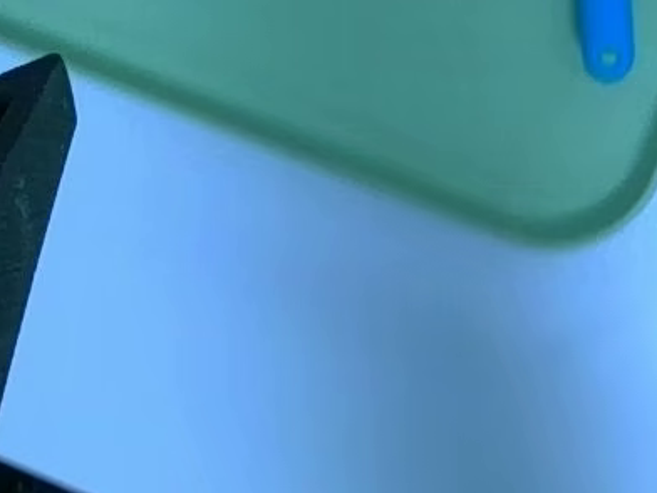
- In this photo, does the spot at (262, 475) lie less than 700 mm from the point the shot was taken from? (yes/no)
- Yes
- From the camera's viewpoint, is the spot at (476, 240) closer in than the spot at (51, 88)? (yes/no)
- No
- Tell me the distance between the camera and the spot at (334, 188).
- Maybe 351 mm.
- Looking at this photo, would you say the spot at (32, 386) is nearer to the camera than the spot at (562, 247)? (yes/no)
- No
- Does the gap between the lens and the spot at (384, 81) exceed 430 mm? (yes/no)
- No
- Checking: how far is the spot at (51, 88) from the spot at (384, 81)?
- roughly 235 mm
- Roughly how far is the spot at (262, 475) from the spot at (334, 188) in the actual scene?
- Best guess: 103 mm.
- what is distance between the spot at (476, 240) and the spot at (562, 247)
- 27 mm
